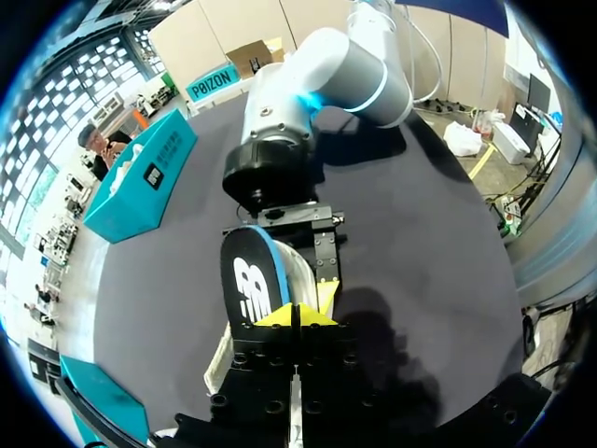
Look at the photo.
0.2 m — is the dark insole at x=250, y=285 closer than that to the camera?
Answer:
yes
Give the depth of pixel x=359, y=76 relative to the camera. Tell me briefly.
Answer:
Roughly 0.168 m.
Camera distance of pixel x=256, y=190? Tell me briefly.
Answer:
Looks like 0.161 m.
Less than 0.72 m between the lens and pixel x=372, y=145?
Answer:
yes
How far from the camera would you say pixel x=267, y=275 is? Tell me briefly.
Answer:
0.117 m or so.
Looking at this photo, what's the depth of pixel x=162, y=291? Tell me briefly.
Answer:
It's roughly 0.285 m from the lens.
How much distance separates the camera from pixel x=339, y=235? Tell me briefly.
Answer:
Roughly 0.256 m from the viewpoint.
